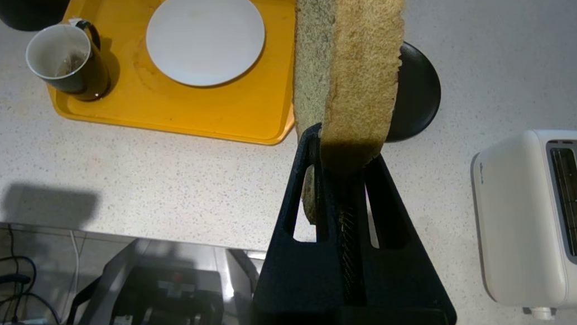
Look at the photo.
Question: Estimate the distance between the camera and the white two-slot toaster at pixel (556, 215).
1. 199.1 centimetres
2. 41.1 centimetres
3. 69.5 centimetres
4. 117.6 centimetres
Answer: 2. 41.1 centimetres

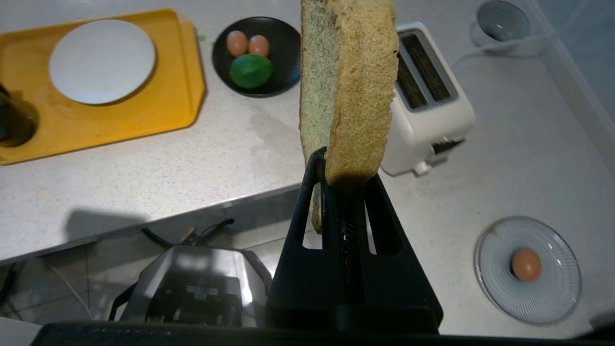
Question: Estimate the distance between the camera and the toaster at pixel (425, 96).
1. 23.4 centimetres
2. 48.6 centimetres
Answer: 2. 48.6 centimetres

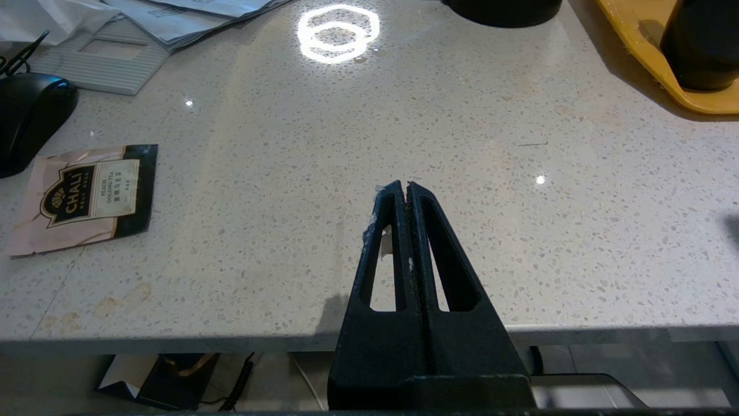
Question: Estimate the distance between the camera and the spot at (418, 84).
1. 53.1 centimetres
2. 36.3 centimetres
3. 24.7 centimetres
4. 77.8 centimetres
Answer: 2. 36.3 centimetres

